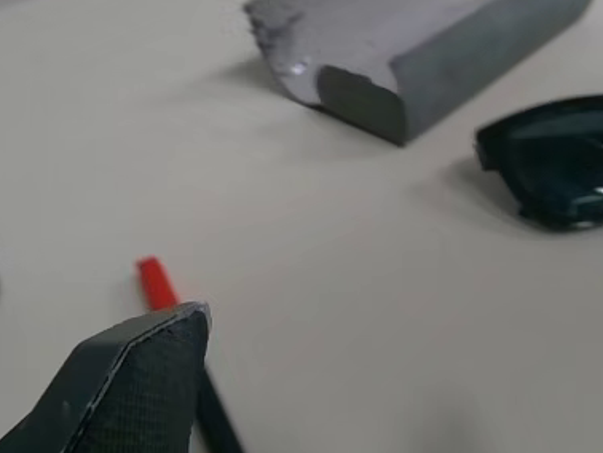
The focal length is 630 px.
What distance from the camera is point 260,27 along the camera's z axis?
32.1cm

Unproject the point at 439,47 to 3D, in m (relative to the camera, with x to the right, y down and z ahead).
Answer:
(0.059, -0.077, 0.270)

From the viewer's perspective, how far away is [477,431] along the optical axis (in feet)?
0.53

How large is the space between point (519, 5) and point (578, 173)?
0.12 m

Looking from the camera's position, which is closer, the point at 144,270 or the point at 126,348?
the point at 126,348

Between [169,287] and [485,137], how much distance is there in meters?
0.13

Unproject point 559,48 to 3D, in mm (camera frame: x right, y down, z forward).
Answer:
(131, -91, 314)

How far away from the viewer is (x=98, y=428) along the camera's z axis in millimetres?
65

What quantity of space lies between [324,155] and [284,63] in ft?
0.24

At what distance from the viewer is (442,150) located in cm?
26.5

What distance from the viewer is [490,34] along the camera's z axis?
0.29 m

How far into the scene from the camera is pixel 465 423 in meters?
0.17

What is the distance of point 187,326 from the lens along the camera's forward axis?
9.4 cm

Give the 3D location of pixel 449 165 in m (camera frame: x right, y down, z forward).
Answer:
(0.061, -0.025, 0.257)

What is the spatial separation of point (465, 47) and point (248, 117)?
10.8 centimetres

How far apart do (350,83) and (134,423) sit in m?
0.23

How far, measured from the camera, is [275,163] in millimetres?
281

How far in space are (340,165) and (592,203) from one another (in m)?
0.10

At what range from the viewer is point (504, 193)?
23.9 cm
